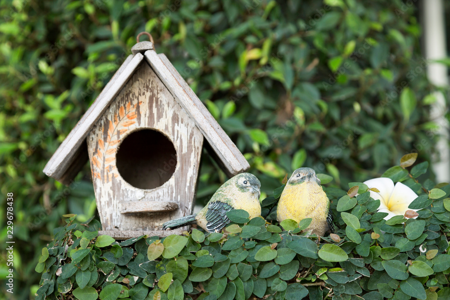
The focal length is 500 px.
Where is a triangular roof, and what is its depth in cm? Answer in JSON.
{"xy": [177, 88], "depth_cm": 45.6}
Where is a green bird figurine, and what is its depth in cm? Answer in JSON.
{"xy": [224, 203], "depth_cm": 44.0}
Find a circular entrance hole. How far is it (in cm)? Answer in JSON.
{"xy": [146, 158], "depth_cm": 59.6}
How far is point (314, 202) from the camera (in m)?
0.431
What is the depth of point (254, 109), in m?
0.738
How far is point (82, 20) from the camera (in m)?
0.759
